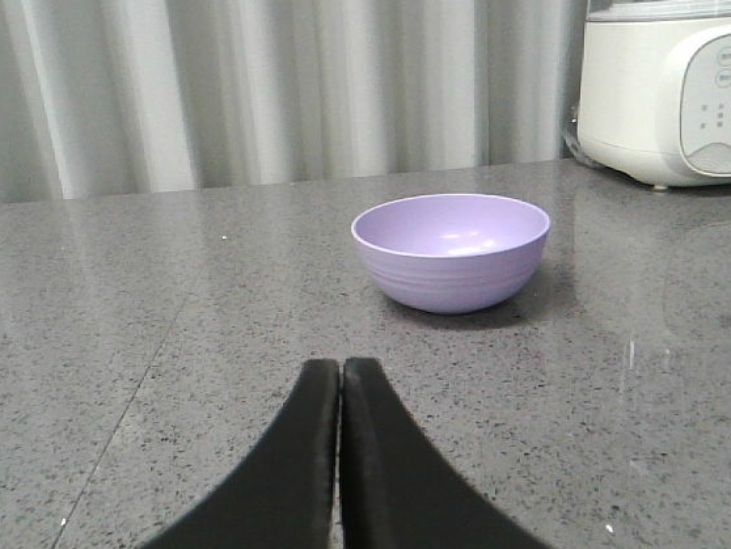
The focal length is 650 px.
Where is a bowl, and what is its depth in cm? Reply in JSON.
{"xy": [419, 264], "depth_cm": 39.7}
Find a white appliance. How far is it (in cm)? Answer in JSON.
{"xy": [671, 101], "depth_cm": 60.9}
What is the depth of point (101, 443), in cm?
34.3
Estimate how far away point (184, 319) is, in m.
0.479
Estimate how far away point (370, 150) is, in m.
0.843
